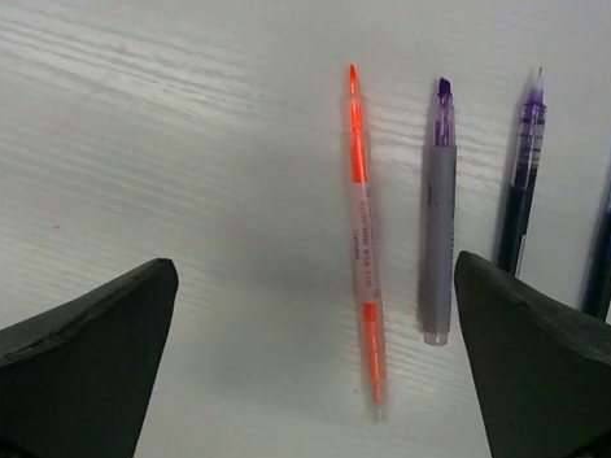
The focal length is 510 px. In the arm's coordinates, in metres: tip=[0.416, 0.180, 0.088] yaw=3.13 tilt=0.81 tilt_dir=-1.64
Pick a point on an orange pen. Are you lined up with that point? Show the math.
Orange pen: pixel (365, 258)
Going straight down, the gripper lands at: (311, 241)
Offset right in the picture ≈ 0.021 m
Offset up in the picture ≈ -0.008 m
Picture right, in the arm's axes = (cos(yaw), sin(yaw)) = (cos(3.13), sin(3.13)) = (-1.000, 0.012)
Picture up, in the arm's axes = (-sin(yaw), cos(yaw)) = (-0.012, -1.000)
Move = offset right × picture right + offset up × picture up = 0.021 × (-1.000, 0.012) + (-0.008) × (-0.012, -1.000) = (-0.021, 0.008) m
New position = tip + move = (0.416, 0.180) + (-0.021, 0.008) = (0.395, 0.188) m
Length of the move = √((-0.021)² + 0.008²) = 0.022 m
Lined up (within 0.02 m)? 0.022 ≥ 0.02, so no
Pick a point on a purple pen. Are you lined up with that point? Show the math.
Purple pen: pixel (437, 275)
Going straight down, the gripper lands at: (311, 241)
Offset right in the picture ≈ 0.050 m
Offset up in the picture ≈ -0.014 m
Picture right, in the arm's axes = (cos(yaw), sin(yaw)) = (cos(3.13), sin(3.13)) = (-1.000, 0.012)
Picture up, in the arm's axes = (-sin(yaw), cos(yaw)) = (-0.012, -1.000)
Move = offset right × picture right + offset up × picture up = 0.050 × (-1.000, 0.012) + (-0.014) × (-0.012, -1.000) = (-0.050, 0.015) m
New position = tip + move = (0.416, 0.180) + (-0.050, 0.015) = (0.366, 0.195) m
Length of the move = √((-0.050)² + 0.015²) = 0.052 m
Lined up (within 0.02 m)? 0.052 ≥ 0.02, so no
